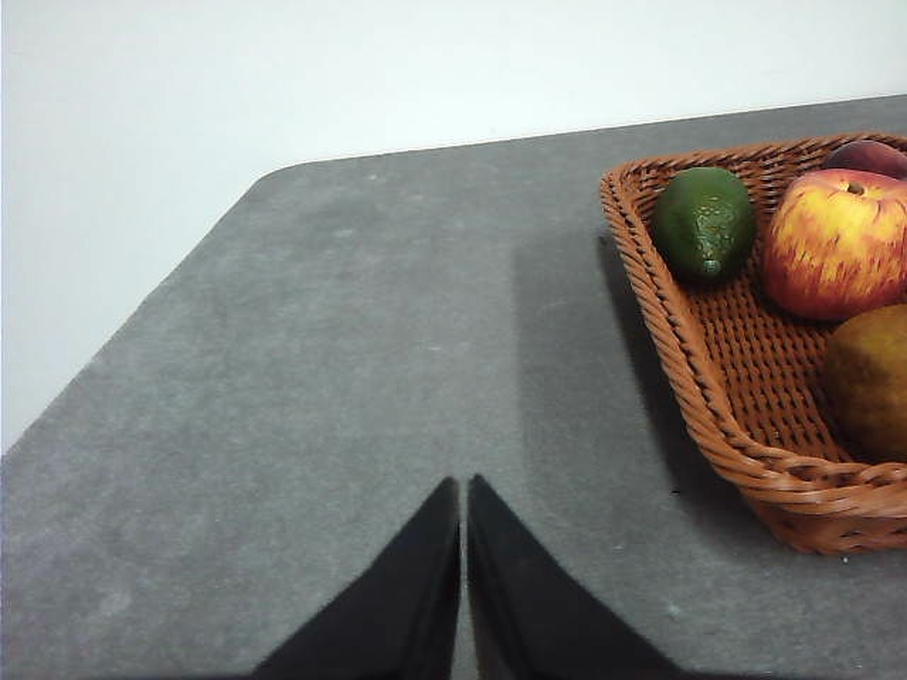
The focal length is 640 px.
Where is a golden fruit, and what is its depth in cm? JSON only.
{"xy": [869, 380], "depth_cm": 24.0}
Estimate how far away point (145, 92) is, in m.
0.694
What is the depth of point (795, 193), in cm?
31.0
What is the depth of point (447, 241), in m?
0.502
